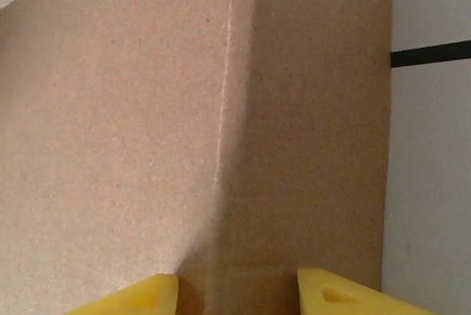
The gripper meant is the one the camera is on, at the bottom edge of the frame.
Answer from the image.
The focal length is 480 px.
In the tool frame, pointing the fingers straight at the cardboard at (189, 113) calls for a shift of 0.010m to the left and 0.032m up.
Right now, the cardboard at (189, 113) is 0.037m from the gripper tips.
